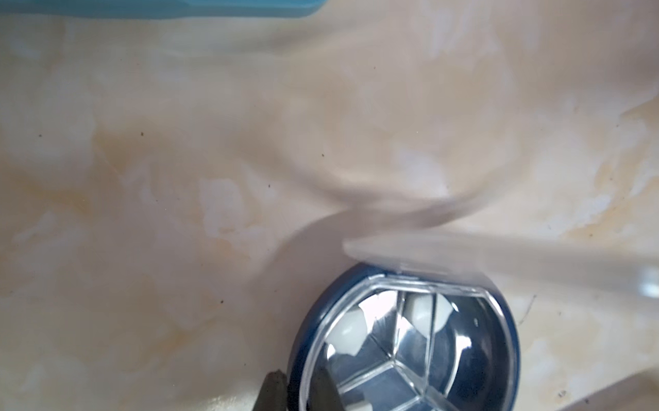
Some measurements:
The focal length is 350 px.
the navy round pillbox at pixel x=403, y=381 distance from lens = 0.119 m.
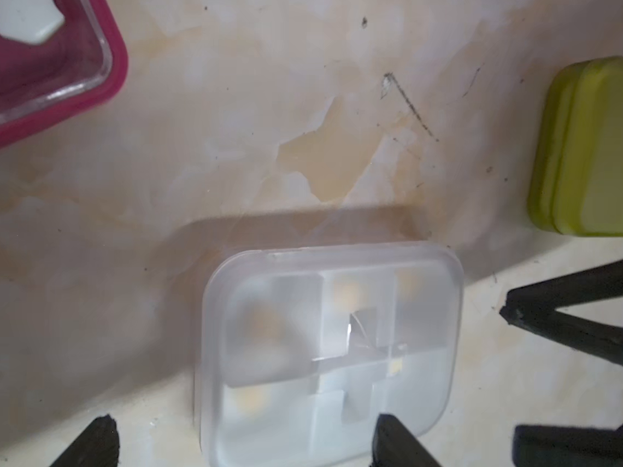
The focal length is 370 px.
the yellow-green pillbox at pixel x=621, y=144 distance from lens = 0.180 m.
